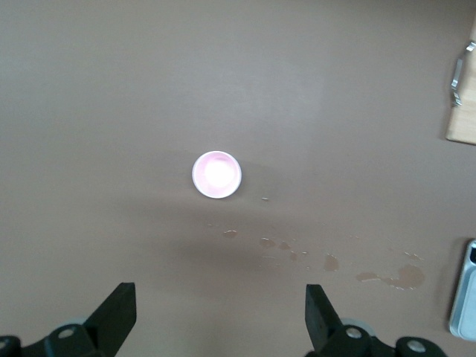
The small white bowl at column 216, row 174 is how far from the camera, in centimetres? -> 54.1
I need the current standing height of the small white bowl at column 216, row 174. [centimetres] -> 2.0
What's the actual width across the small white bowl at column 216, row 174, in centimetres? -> 9.0
